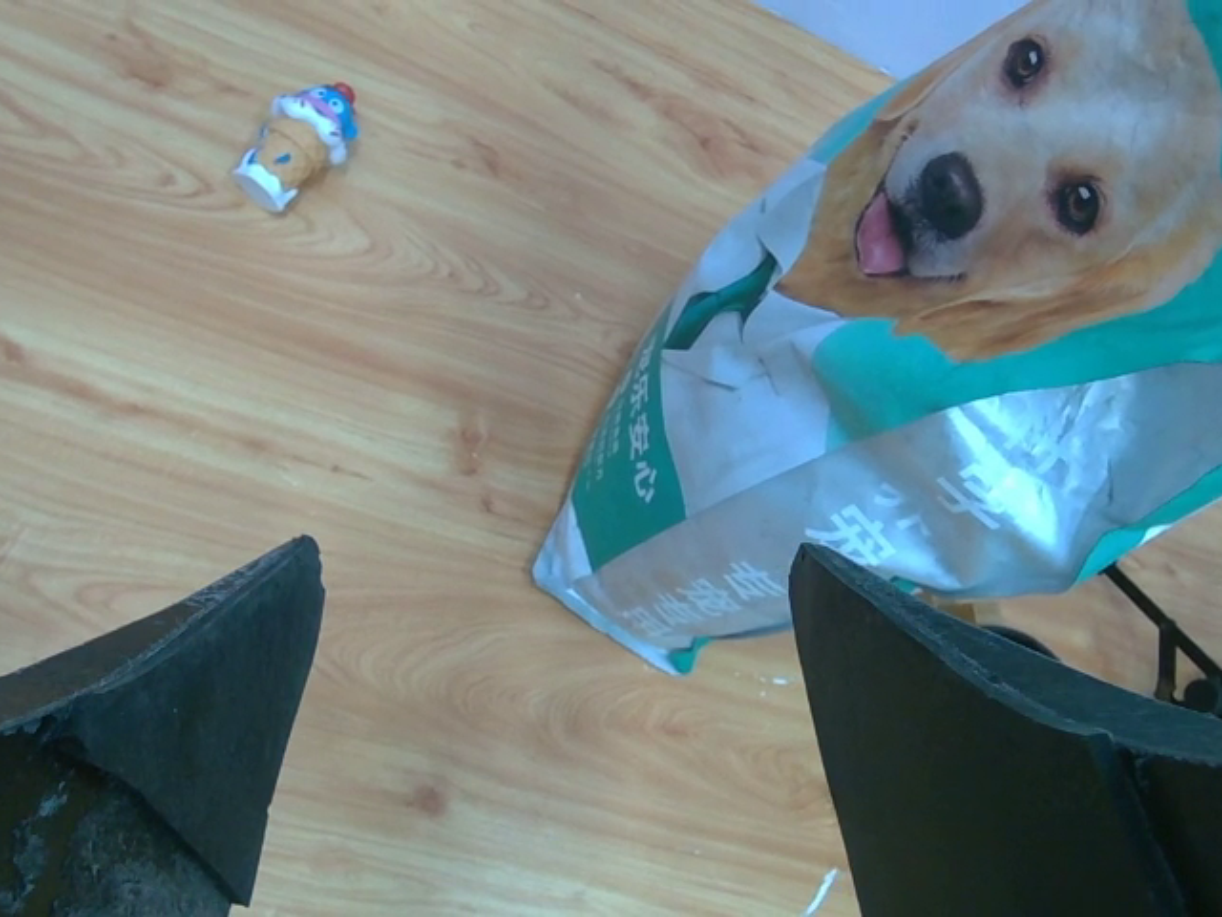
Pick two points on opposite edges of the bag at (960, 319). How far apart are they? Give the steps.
Real span: about 15.3 cm
Opposite edges: (840, 120), (1109, 563)
Apparent span = sqrt((1109 - 840)^2 + (563 - 120)^2) = 518 px
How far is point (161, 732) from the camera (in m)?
0.089
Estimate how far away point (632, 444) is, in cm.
33.8
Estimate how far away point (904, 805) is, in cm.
10.1
